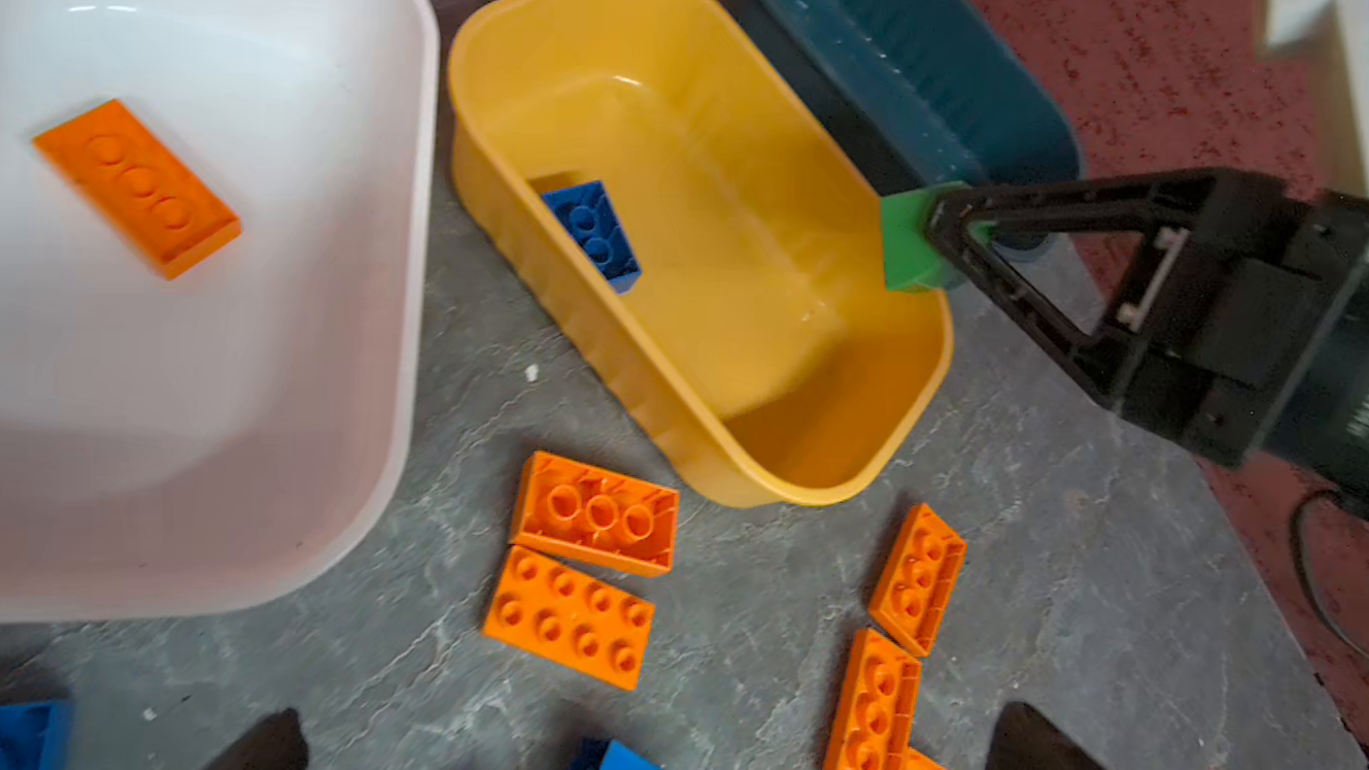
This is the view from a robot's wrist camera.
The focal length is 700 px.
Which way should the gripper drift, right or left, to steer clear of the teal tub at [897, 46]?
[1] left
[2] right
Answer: [1] left
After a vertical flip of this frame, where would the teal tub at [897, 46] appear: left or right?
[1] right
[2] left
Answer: [1] right
